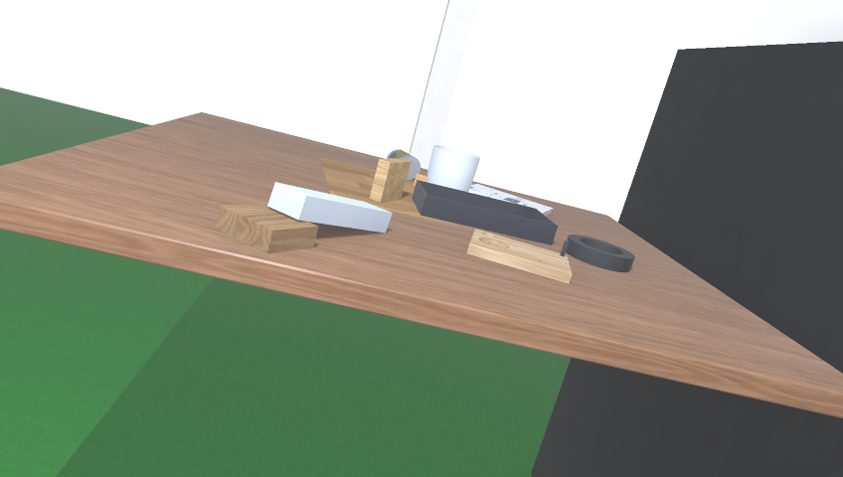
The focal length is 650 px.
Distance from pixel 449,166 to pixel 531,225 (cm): 19
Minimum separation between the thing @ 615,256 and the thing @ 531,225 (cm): 2
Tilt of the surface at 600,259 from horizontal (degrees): 90
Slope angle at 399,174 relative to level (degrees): 90
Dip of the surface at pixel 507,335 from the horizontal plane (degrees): 90
